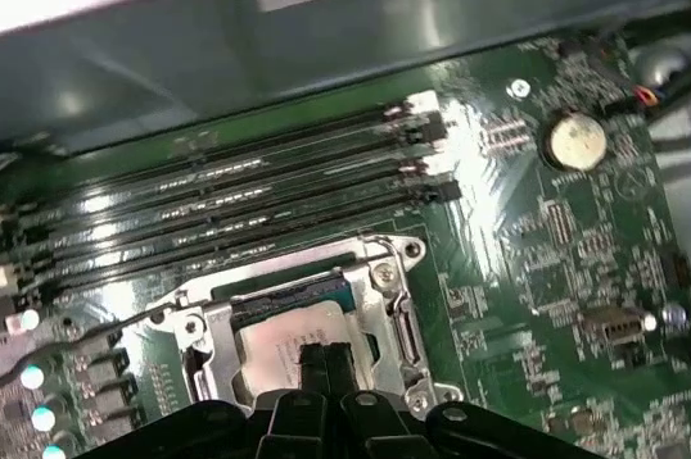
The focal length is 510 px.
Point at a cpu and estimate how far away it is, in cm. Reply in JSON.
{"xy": [267, 344], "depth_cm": 17.4}
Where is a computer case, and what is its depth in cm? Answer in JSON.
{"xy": [207, 63], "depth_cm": 10.8}
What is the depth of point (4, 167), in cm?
17.9
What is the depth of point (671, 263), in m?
0.182
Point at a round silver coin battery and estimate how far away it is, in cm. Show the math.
Location: (574, 141)
Edge pixels: (554, 125), (601, 159)
Size in the image = √((601 − 554)² + (159 − 125)²) = 58 px
Real size ≈ 2.1 cm
Depth = focal length × real size ÷ size in the image = 510 × 2.1 ÷ 58 = 18.5 cm
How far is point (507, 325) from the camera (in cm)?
18.5
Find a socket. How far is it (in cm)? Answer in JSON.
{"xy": [394, 303], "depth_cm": 17.9}
